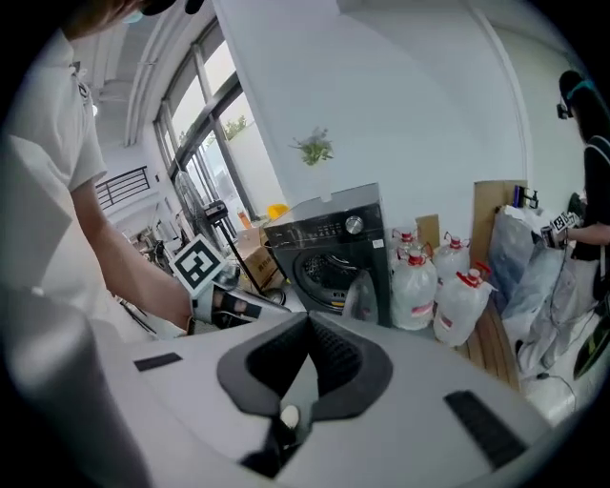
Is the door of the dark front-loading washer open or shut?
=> Open
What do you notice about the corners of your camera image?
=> They are dark, rounded off by the fisheye lens
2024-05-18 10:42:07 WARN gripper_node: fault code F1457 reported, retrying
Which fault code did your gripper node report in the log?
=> The gripper node reported fault code F1457.
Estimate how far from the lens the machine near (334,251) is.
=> Approximately 61 centimeters
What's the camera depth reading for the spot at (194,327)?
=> Approximately 16 centimeters
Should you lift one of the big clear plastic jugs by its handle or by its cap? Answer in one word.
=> Handle
